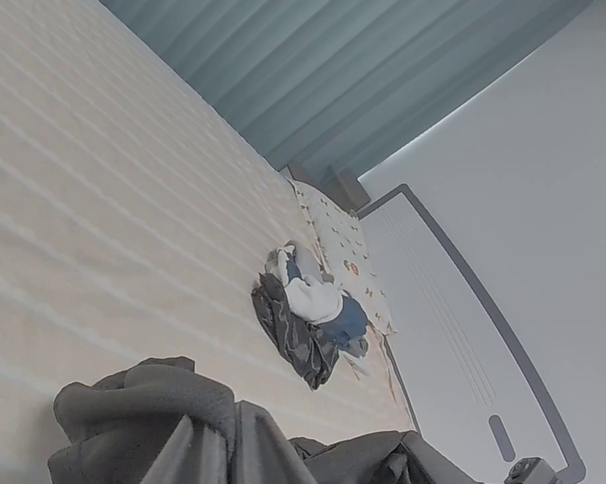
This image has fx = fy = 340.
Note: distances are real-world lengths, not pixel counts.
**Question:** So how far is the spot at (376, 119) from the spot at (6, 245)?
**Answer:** Around 1.91m.

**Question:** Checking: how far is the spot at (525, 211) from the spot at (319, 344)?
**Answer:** Around 1.14m.

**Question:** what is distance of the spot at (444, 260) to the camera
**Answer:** Around 1.43m.

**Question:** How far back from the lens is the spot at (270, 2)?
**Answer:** Around 1.37m.

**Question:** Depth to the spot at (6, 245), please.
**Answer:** Around 0.27m.

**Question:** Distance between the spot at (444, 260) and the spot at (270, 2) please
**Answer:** Around 1.36m.

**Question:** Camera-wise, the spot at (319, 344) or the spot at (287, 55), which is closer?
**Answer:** The spot at (319, 344).

